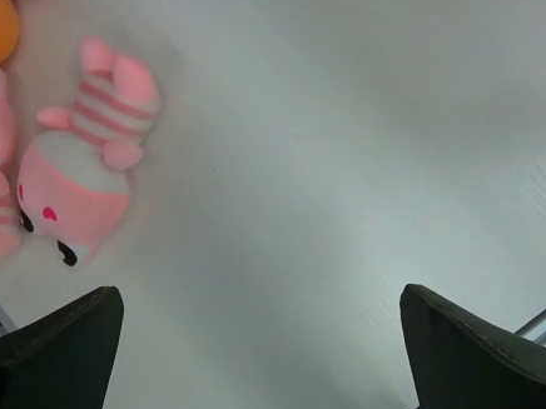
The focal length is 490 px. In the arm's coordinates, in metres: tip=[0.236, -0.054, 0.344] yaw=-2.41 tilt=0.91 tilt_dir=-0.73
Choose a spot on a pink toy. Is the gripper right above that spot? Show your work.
Pink toy: pixel (72, 178)
Where the gripper would land: (311, 265)
Gap right in the picture ≈ -0.200 m
Gap up in the picture ≈ 0.078 m
Picture right, in the arm's axes = (cos(yaw), sin(yaw)) = (cos(-2.41), sin(-2.41)) = (-0.744, -0.668)
Picture up, in the arm's axes = (-sin(yaw), cos(yaw)) = (0.668, -0.744)
Move = gap right × picture right + gap up × picture up = -0.200 × (-0.744, -0.668) + 0.078 × (0.668, -0.744) = (0.201, 0.076) m
Goal = tip + move = (0.236, -0.054) + (0.201, 0.076) = (0.437, 0.022) m
Length of the move = √(0.201² + 0.076²) = 0.215 m
Lined up (within 0.02 m)? 0.215 ≥ 0.02, so no
